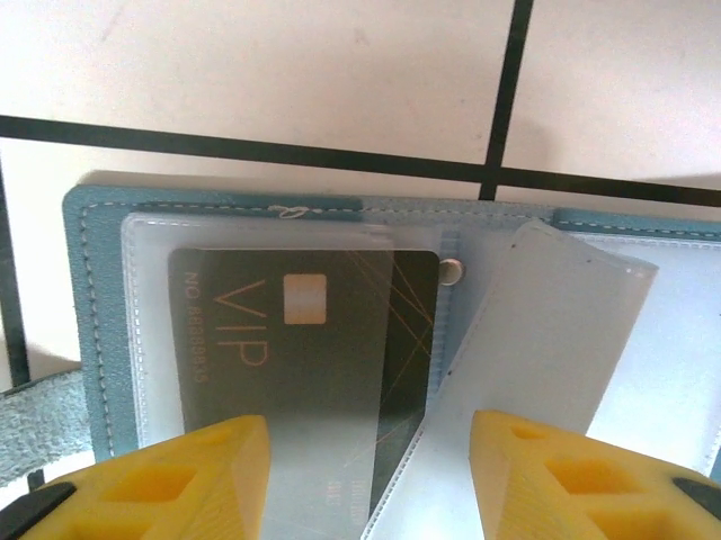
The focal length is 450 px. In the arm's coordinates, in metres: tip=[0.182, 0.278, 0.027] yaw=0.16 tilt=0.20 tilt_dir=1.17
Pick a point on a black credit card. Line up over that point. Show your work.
Black credit card: pixel (305, 339)
Where the gripper would land: (368, 430)
Error right in the picture ≈ -0.012 m
Error up in the picture ≈ 0.023 m
Picture right, in the arm's axes = (cos(yaw), sin(yaw)) = (cos(0.16), sin(0.16)) = (0.987, 0.159)
Picture up, in the arm's axes = (-sin(yaw), cos(yaw)) = (-0.159, 0.987)
Move = error right × picture right + error up × picture up = -0.012 × (0.987, 0.159) + 0.023 × (-0.159, 0.987) = (-0.016, 0.021) m
Goal = tip + move = (0.182, 0.278) + (-0.016, 0.021) = (0.166, 0.299) m
Distance to move = √((-0.016)² + 0.021²) = 0.026 m
Lined up to begin with (within 0.02 m)? 0.026 ≥ 0.02, so no
